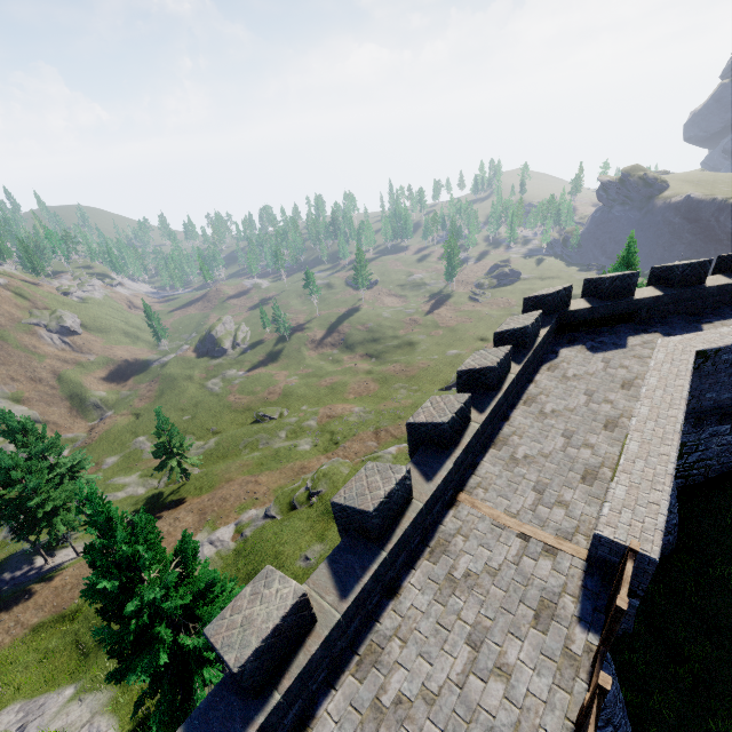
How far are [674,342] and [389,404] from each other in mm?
42160

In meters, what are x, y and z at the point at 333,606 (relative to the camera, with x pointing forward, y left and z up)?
(6.42, 0.57, -4.22)

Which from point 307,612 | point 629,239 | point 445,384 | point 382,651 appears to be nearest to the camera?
point 307,612

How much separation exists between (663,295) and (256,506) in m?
35.9

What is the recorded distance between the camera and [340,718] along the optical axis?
19.5 feet

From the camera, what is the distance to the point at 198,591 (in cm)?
1338

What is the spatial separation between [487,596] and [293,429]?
151 ft

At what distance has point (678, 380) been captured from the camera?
1025 centimetres

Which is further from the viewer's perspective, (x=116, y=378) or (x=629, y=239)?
(x=116, y=378)

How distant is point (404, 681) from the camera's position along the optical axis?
246 inches

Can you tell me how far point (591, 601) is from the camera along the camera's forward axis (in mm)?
6859

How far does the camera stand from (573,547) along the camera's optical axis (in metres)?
7.73

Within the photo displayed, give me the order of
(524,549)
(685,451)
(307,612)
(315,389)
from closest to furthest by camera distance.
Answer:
(307,612)
(524,549)
(685,451)
(315,389)

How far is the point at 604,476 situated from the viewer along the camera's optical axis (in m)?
9.13

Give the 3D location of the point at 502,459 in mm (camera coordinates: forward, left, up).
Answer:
(10047, -3752, -2559)

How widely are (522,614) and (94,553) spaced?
11465 mm

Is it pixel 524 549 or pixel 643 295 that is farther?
pixel 643 295

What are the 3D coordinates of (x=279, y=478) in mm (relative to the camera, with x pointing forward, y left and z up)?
(40062, 9452, -12332)

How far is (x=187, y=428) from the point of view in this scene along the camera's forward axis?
59.4m

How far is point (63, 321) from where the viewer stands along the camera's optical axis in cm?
7912

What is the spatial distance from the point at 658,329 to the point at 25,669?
137 feet

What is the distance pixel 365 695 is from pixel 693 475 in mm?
16443

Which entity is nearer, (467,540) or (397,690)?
(397,690)
